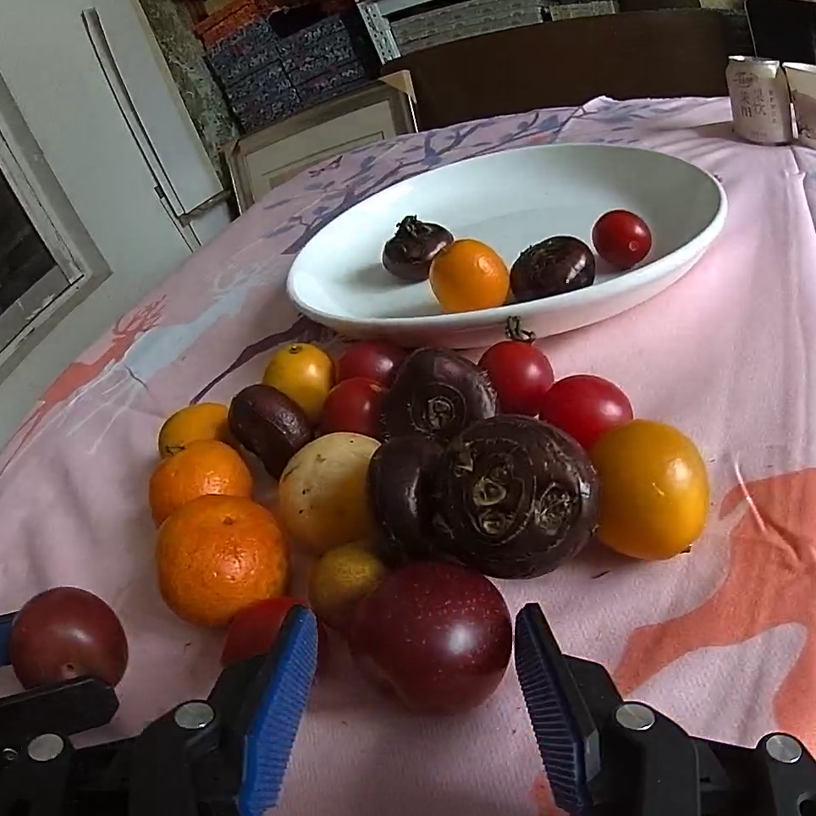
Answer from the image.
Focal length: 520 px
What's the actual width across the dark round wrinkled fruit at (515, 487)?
40 millimeters.
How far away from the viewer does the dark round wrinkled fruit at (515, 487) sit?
118 millimeters.
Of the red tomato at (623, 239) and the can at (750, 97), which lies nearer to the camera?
The red tomato.
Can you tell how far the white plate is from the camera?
333 millimeters.
